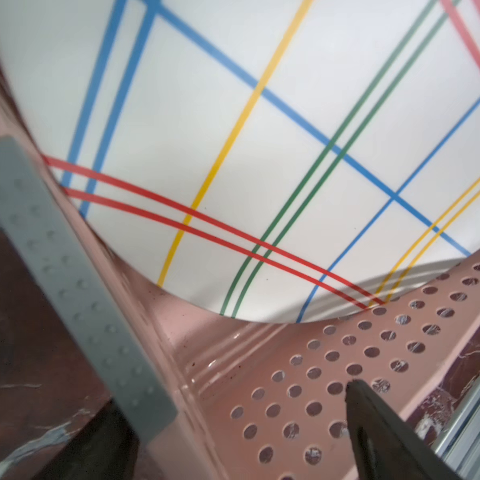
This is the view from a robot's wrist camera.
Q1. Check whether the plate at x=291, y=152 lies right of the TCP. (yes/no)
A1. yes

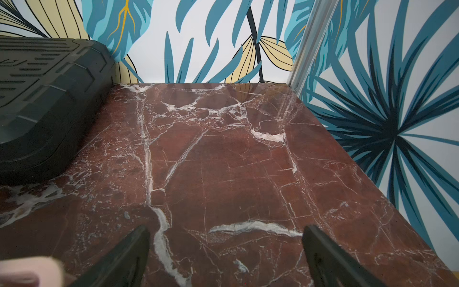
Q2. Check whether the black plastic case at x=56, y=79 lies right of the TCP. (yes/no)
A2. no

